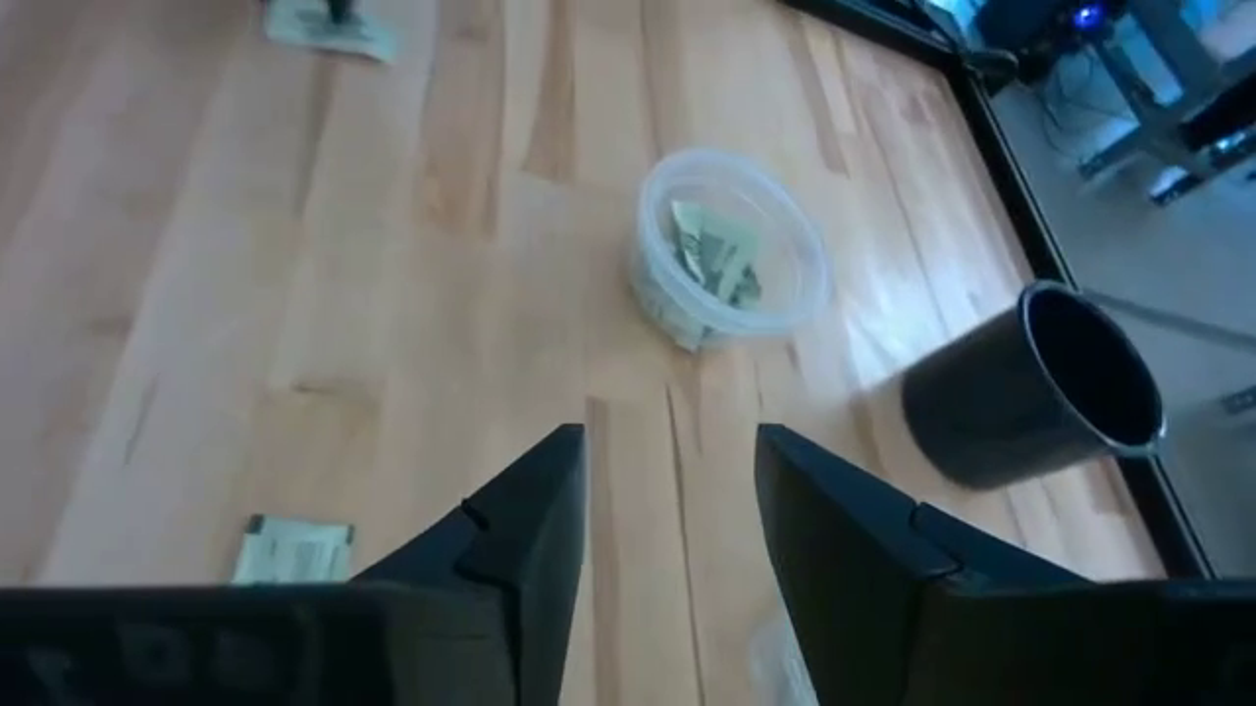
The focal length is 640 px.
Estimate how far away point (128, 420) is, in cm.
21.6
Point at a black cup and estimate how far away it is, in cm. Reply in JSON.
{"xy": [1033, 385], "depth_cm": 30.8}
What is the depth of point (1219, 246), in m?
3.110
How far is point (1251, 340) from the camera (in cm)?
276.1
